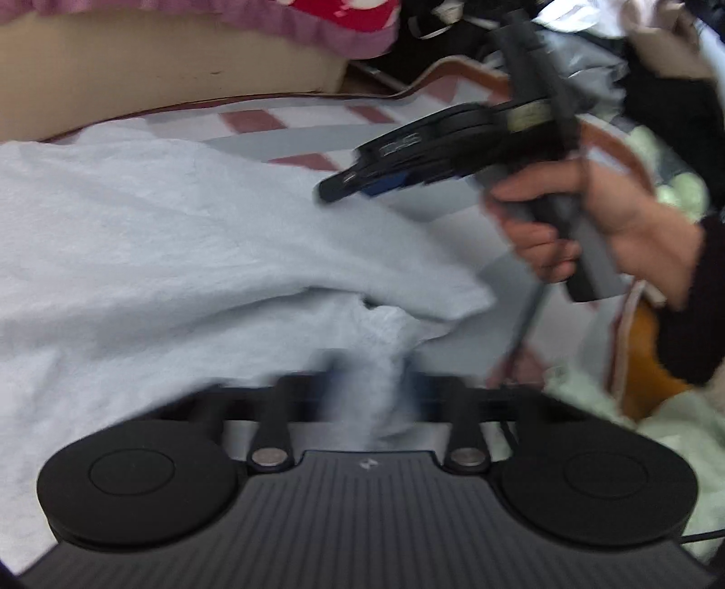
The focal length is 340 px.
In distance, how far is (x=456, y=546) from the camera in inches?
1.58

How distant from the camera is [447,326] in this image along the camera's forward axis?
0.208 meters

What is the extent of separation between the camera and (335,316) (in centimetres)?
16.7

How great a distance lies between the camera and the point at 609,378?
234 millimetres

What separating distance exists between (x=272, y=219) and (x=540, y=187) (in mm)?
154

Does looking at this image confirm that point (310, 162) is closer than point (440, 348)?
No

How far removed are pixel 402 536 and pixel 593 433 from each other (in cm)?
5.3

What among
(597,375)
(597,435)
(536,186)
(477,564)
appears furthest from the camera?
(597,375)

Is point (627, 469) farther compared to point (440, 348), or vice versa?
point (440, 348)

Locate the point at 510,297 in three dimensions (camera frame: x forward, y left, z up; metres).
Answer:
(0.262, -0.118, -0.006)

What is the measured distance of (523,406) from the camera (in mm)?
80

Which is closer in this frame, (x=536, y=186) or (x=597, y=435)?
(x=597, y=435)

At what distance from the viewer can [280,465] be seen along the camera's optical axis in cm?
6.1

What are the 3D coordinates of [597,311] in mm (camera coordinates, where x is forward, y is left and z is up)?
(296, -243, -22)

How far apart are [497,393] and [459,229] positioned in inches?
9.50

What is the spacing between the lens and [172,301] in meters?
0.136

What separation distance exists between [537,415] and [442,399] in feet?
0.095

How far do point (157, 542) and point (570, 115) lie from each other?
0.187m

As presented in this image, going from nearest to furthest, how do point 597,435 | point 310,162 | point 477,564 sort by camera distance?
point 477,564, point 597,435, point 310,162

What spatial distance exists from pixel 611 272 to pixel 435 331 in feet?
0.387

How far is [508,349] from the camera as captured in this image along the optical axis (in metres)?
0.222

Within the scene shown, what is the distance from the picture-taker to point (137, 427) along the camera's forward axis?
6.3cm

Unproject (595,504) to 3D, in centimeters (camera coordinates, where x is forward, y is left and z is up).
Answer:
(4.2, -4.2, -4.0)
